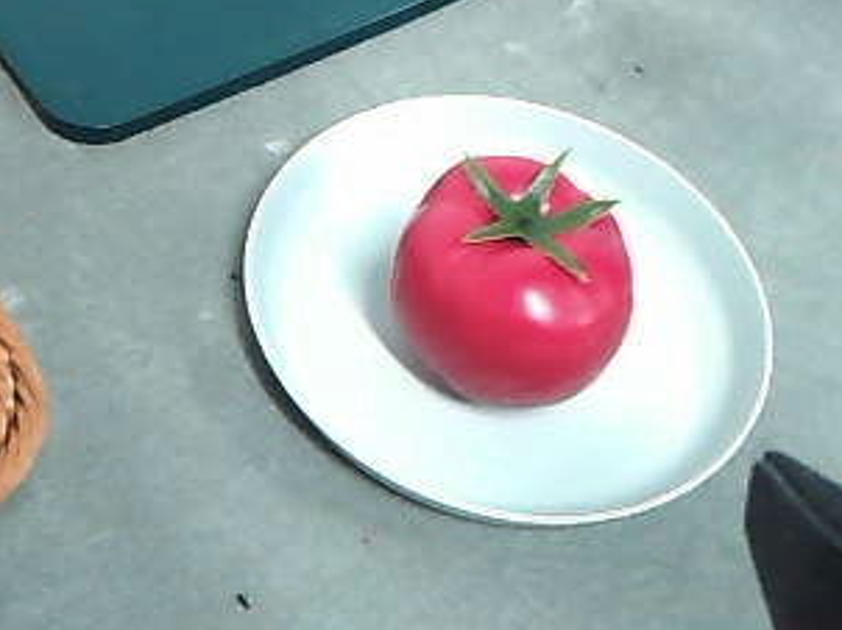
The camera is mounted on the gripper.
How broad is the tomato at pixel <508, 285>? Give it in centimetres. Number only. -> 8
Checking: how far is the tomato at pixel <508, 285> from my camera right now? Give it in centimetres. Number only. -> 41
